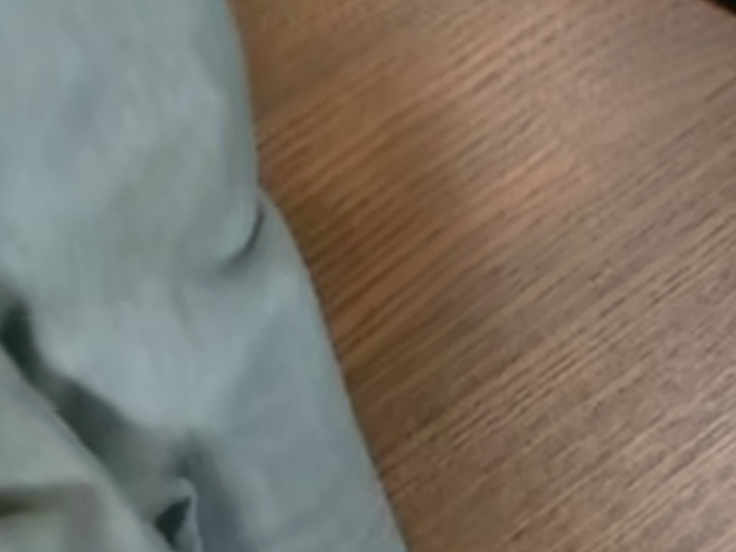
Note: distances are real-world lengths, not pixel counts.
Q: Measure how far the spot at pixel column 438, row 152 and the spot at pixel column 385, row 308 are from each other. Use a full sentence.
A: In the real scene, the spot at pixel column 438, row 152 and the spot at pixel column 385, row 308 are separated by 3.5 centimetres, point to point.
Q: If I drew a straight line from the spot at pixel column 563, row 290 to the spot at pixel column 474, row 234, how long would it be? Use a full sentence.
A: The 3D distance between the spot at pixel column 563, row 290 and the spot at pixel column 474, row 234 comes to 2.4 centimetres.
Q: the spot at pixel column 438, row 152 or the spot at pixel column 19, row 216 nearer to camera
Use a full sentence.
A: In the depth comparison of the spot at pixel column 438, row 152 and the spot at pixel column 19, row 216, the closer one is the spot at pixel column 19, row 216.
